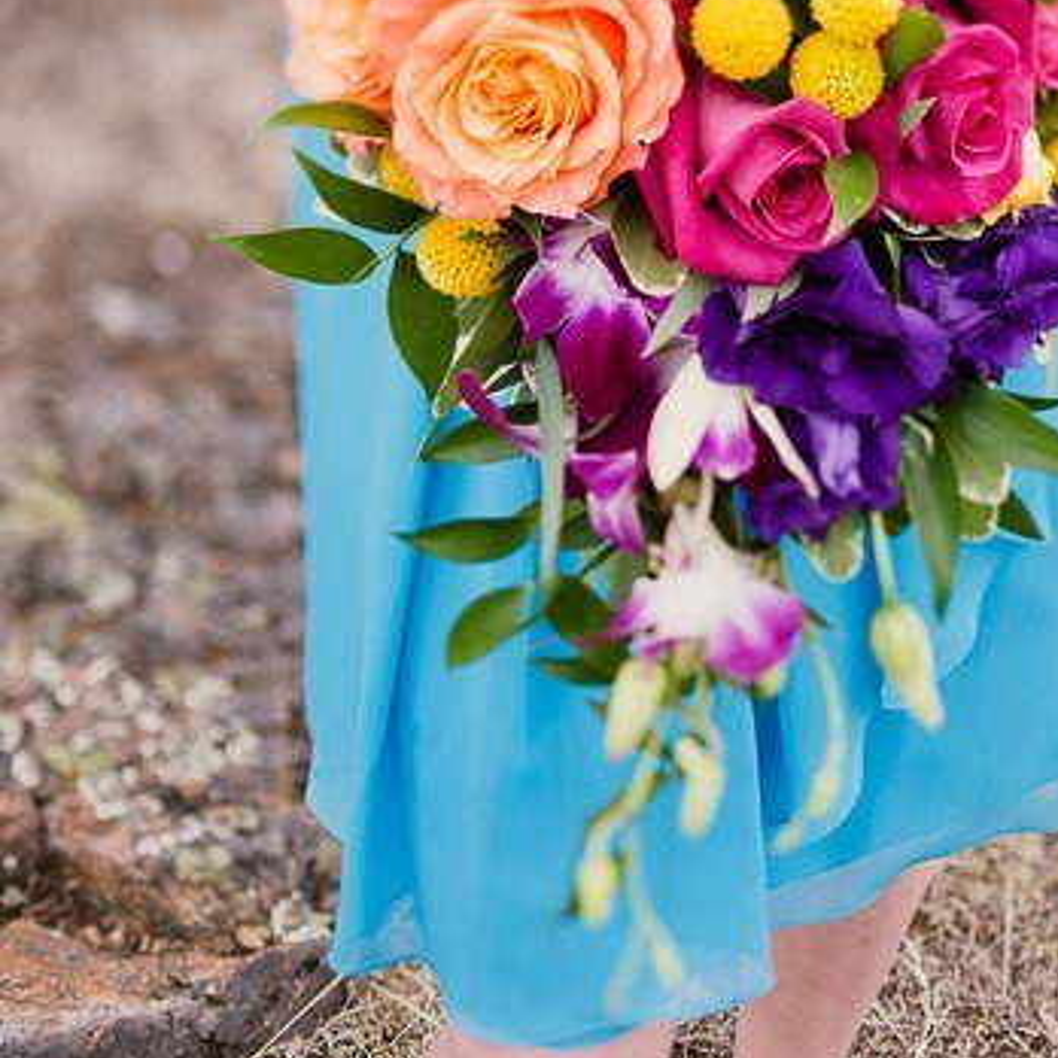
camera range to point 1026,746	46.2 inches
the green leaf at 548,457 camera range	37.3 inches
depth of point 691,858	42.2 inches
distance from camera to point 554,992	42.0 inches
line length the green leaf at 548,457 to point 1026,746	11.6 inches
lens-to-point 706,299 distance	37.1 inches
